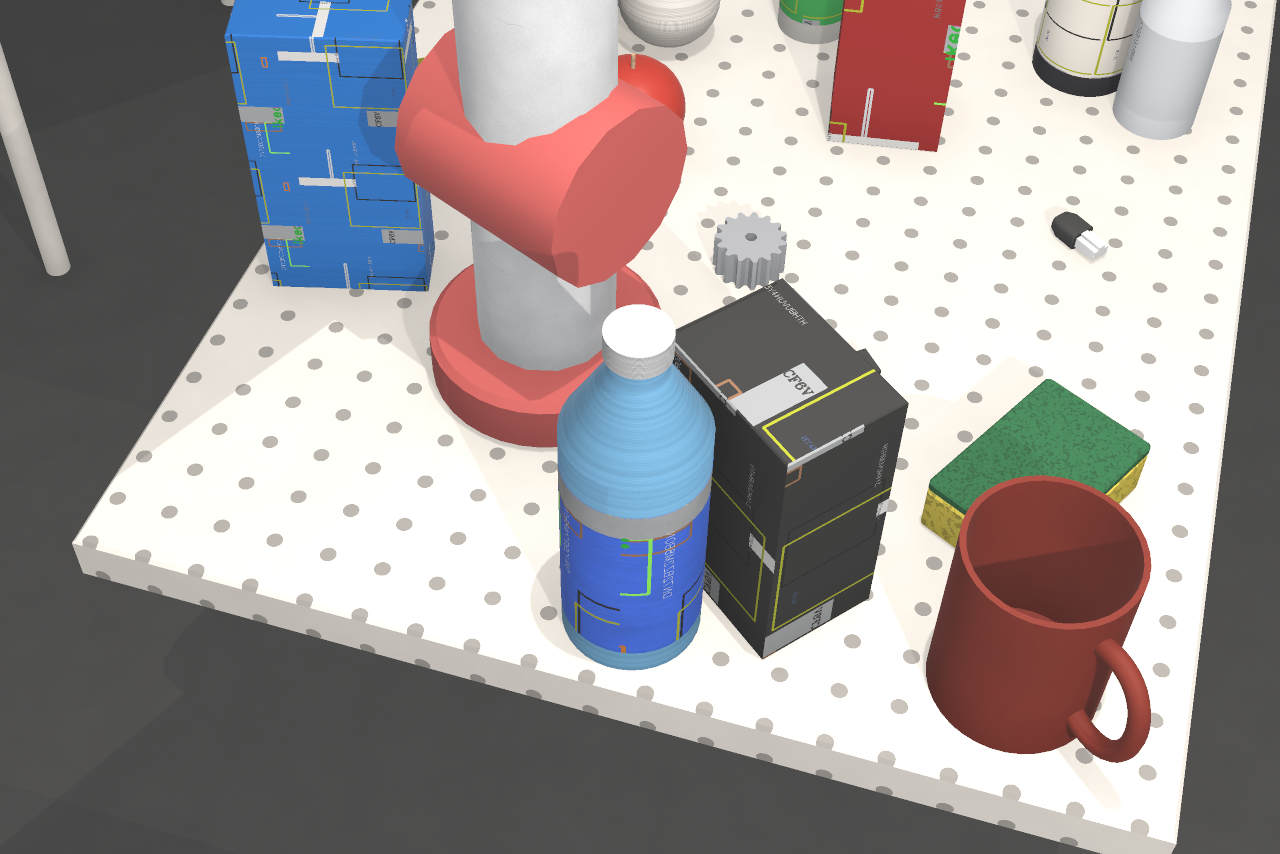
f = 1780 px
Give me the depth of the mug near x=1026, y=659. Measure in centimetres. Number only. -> 77.1
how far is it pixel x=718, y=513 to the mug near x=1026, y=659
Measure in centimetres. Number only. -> 15.5
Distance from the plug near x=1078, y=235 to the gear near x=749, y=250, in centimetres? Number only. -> 19.7
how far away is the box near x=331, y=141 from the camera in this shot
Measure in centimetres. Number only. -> 93.1
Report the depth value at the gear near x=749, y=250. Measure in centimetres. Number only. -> 101.1
